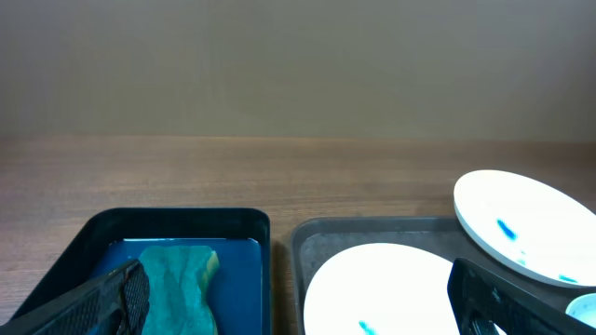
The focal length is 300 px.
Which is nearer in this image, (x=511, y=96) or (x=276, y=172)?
(x=276, y=172)

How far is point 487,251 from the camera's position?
1.117 ft

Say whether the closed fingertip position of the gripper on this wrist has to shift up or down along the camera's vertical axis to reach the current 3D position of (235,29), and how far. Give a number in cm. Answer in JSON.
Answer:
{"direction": "up", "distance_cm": 26.6}

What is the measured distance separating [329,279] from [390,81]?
43.2cm

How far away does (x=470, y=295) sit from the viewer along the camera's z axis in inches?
3.26

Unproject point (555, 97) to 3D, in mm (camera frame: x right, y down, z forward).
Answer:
(561, -156, 654)

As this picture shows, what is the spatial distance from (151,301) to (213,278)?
6.9 cm

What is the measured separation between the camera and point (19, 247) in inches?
12.60

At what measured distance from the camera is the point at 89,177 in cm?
44.4

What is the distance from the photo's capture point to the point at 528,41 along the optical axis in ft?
1.905

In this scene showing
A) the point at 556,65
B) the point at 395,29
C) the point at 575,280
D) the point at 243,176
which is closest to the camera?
the point at 575,280

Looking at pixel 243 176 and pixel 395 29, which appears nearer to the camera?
pixel 243 176

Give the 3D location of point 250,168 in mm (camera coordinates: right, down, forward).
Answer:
(-80, 1, 499)

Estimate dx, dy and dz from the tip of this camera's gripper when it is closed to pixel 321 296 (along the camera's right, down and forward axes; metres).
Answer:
(0.022, 0.081, 0.176)

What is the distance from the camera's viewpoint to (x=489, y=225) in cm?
37.9

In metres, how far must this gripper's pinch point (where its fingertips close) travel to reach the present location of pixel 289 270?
0.236

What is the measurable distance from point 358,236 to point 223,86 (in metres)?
0.361

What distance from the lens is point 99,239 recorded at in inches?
12.14

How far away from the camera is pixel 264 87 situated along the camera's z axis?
559 mm

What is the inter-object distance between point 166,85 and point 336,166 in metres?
0.333

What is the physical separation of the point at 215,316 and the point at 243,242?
0.093 metres

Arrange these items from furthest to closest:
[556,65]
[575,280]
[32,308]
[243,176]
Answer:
[556,65] → [243,176] → [575,280] → [32,308]

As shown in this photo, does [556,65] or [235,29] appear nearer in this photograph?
[235,29]

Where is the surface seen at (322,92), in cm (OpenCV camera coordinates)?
(4.5, -14.5, 57.8)

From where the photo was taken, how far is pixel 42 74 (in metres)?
0.498

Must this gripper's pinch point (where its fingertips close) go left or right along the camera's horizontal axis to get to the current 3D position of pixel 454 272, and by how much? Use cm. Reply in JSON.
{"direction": "right", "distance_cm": 4.9}

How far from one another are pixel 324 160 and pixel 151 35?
356 mm
